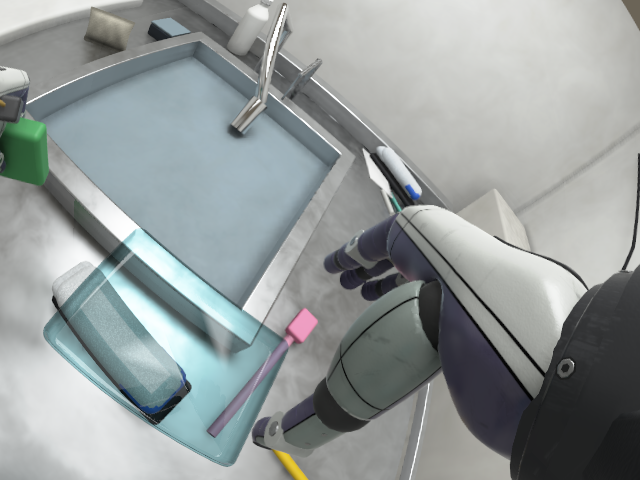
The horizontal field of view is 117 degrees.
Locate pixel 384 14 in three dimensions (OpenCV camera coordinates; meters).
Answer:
(0.413, -1.443, 1.620)

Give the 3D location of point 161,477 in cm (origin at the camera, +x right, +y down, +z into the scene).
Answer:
(-25.0, 37.5, 35.1)

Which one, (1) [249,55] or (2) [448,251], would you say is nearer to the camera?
(2) [448,251]

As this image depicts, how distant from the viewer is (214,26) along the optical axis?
1.089m

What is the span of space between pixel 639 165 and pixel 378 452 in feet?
6.955

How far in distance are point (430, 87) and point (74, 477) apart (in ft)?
7.750

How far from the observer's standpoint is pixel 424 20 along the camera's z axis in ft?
5.131

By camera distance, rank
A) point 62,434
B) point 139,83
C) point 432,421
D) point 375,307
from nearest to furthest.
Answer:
1. point 375,307
2. point 62,434
3. point 139,83
4. point 432,421

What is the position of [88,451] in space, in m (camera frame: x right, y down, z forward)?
(-0.349, 0.319, 0.304)

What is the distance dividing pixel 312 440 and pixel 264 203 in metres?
0.702

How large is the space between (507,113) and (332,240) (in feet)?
5.719

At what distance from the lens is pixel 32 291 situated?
36.0cm

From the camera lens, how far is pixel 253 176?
2.593 feet

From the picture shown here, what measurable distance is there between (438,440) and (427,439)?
5.9 centimetres

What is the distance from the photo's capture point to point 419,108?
6.436 feet

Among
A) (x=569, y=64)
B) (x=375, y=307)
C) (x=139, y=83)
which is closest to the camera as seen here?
(x=375, y=307)

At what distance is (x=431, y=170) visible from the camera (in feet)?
7.298

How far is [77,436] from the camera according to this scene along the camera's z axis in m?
0.306

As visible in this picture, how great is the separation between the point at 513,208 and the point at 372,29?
1.694 meters

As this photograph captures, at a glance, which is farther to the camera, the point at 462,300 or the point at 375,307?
the point at 375,307

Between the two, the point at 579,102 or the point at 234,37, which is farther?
the point at 579,102

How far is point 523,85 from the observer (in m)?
1.581

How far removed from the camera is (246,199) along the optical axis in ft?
2.424
